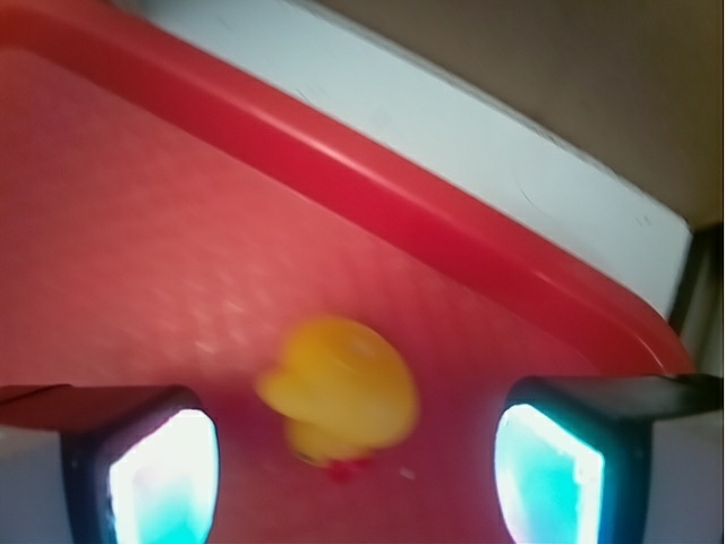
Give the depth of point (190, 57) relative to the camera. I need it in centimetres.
10.6 centimetres or so.

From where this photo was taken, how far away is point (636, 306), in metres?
It's roughly 0.108 metres from the lens.

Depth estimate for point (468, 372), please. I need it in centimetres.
Depth: 11.3 centimetres.

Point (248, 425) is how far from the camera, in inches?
About 4.1 inches from the camera.

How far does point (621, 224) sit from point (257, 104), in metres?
Roughly 0.128 metres in a straight line.

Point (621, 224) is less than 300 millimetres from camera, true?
Yes

